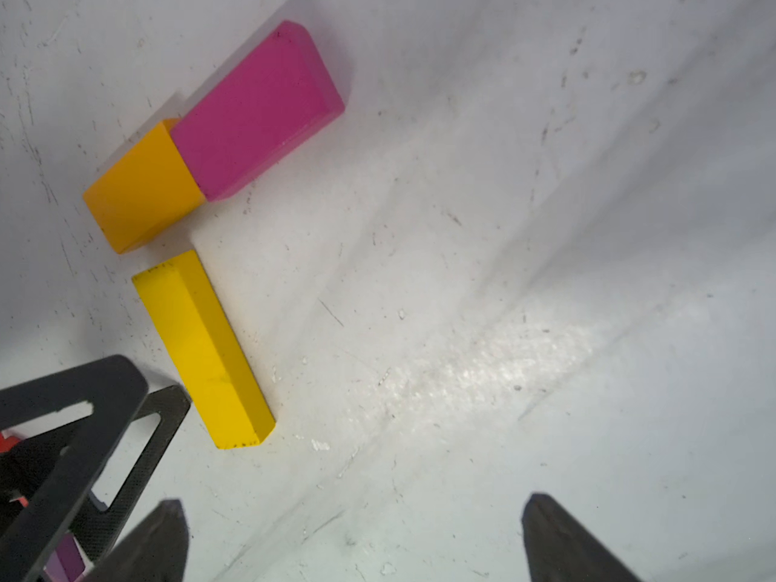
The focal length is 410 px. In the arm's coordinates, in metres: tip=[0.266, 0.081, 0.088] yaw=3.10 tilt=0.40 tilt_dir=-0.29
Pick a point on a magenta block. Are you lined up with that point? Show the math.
Magenta block: at (275, 100)
Spot straight below the gripper: (427, 356)
Gap right in the image ≈ -0.052 m
Gap up in the image ≈ 0.087 m
Image right, in the arm's axes = (cos(yaw), sin(yaw)) = (cos(3.10), sin(3.10)) = (-0.999, 0.042)
Image up, in the arm's axes = (-sin(yaw), cos(yaw)) = (-0.042, -0.999)
Move = gap right × image right + gap up × image up = -0.052 × (-0.999, 0.042) + 0.087 × (-0.042, -0.999) = (0.048, -0.089) m
Target = tip + move = (0.266, 0.081) + (0.048, -0.089) = (0.314, -0.008) m
Length of the move = √(0.048² + (-0.089)²) = 0.101 m
Lined up (within 0.02 m)? 0.101 ≥ 0.02, so no
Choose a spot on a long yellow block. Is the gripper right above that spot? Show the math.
Long yellow block: at (174, 286)
Spot straight below the gripper: (427, 356)
Gap right in the image ≈ -0.108 m
Gap up in the image ≈ 0.018 m
Image right, in the arm's axes = (cos(yaw), sin(yaw)) = (cos(3.10), sin(3.10)) = (-0.999, 0.042)
Image up, in the arm's axes = (-sin(yaw), cos(yaw)) = (-0.042, -0.999)
Move = gap right × image right + gap up × image up = -0.108 × (-0.999, 0.042) + 0.018 × (-0.042, -0.999) = (0.107, -0.023) m
Target = tip + move = (0.266, 0.081) + (0.107, -0.023) = (0.373, 0.058) m
Length of the move = √(0.107² + (-0.023)²) = 0.109 m
Lined up (within 0.02 m)? 0.109 ≥ 0.02, so no
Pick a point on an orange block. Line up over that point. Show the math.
Orange block: at (146, 193)
Spot straight below the gripper: (427, 356)
Gap right in the image ≈ -0.114 m
Gap up in the image ≈ 0.055 m
Image right, in the arm's axes = (cos(yaw), sin(yaw)) = (cos(3.10), sin(3.10)) = (-0.999, 0.042)
Image up, in the arm's axes = (-sin(yaw), cos(yaw)) = (-0.042, -0.999)
Move = gap right × image right + gap up × image up = -0.114 × (-0.999, 0.042) + 0.055 × (-0.042, -0.999) = (0.112, -0.060) m
Target = tip + move = (0.266, 0.081) + (0.112, -0.060) = (0.378, 0.021) m
Length of the move = √(0.112² + (-0.060)²) = 0.127 m
Lined up to begin with (within 0.02 m)? 0.127 ≥ 0.02, so no
